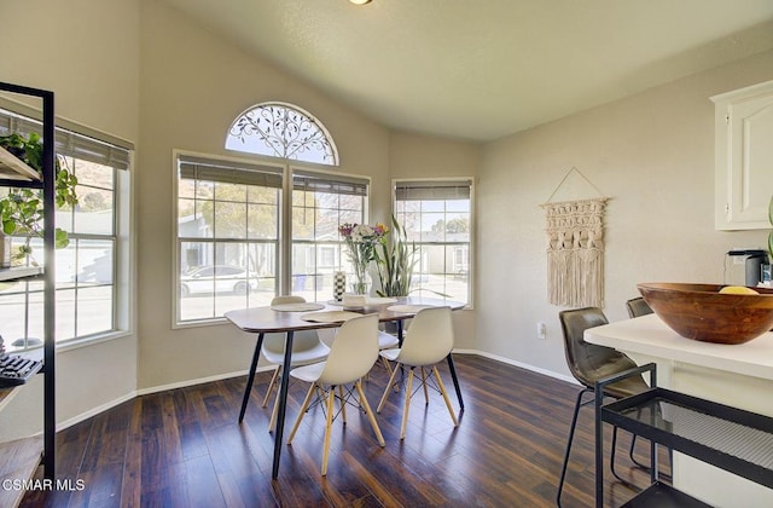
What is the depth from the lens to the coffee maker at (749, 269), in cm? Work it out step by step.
Opposite edges: (723, 267), (770, 267)
Real size parallel to the image plane: about 29.1 cm
Size in pixels = 770 - 723 = 47 px
Focal length: about 370 px
Distance = focal length * real size / size in pixels = 370 * 29.1 / 47 = 229.1 cm
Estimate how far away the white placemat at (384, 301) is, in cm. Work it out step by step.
Opposite edges: (366, 300), (397, 300)
Real size parallel to the image plane: about 25.9 cm
Size in pixels = 397 - 366 = 31 px
Distance = focal length * real size / size in pixels = 370 * 25.9 / 31 = 309.1 cm
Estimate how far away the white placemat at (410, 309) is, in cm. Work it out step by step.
Opposite edges: (392, 305), (434, 306)
Real size parallel to the image plane: about 31.6 cm
Size in pixels = sqrt((434 - 392)^2 + (306 - 305)^2) = 42 px
Distance = focal length * real size / size in pixels = 370 * 31.6 / 42 = 278.4 cm
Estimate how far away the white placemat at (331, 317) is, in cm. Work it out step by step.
Opposite edges: (301, 316), (361, 316)
Real size parallel to the image plane: about 38.7 cm
Size in pixels = 361 - 301 = 60 px
Distance = focal length * real size / size in pixels = 370 * 38.7 / 60 = 238.7 cm
